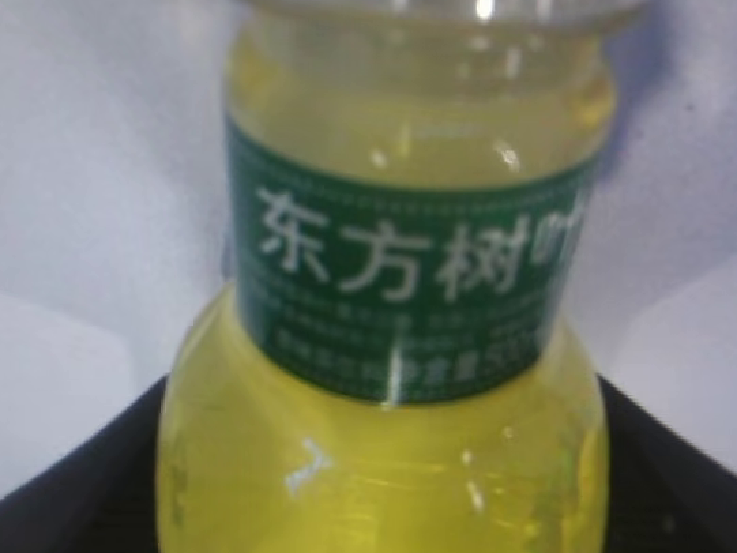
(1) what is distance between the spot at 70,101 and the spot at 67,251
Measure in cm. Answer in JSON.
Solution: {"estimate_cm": 3.0}
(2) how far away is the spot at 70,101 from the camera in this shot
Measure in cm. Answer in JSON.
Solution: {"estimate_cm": 10.2}
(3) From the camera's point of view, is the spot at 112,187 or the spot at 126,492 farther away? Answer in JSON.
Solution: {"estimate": "spot at 112,187"}
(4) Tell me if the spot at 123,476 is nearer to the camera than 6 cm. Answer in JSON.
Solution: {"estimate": false}
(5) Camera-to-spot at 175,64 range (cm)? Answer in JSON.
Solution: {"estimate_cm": 9.8}
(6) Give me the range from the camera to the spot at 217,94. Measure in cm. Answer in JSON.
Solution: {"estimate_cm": 10.1}
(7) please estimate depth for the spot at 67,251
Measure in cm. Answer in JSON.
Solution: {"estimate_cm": 12.1}
